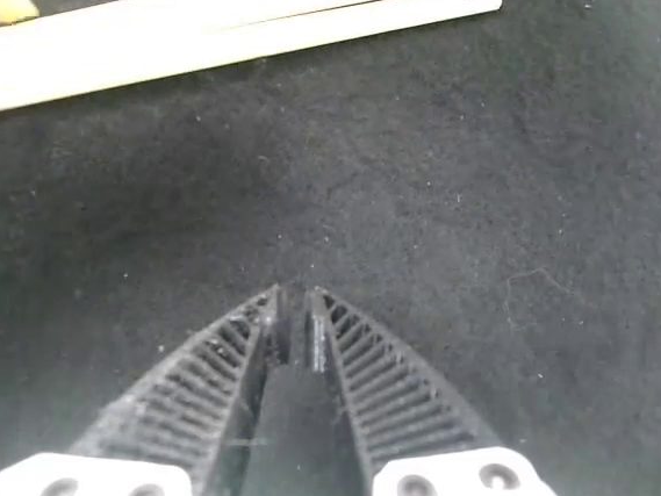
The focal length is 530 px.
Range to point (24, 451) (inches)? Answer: The depth is 5.3 inches.
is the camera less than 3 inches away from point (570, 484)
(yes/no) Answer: No
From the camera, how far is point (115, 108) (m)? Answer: 0.158 metres, roughly.
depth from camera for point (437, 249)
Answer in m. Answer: I'd estimate 0.172 metres.
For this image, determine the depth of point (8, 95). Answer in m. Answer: Close to 0.151 metres.
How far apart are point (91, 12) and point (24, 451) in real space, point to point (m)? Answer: They're about 0.127 metres apart.
